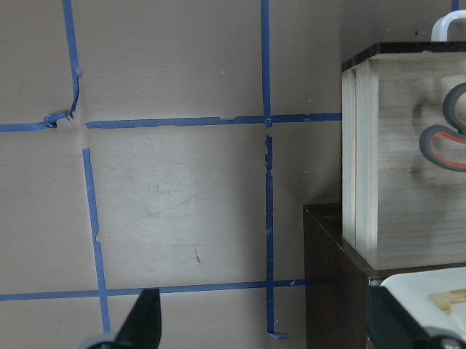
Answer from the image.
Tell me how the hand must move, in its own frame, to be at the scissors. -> Right 18.8 cm / up 8.2 cm / forward 19.3 cm.
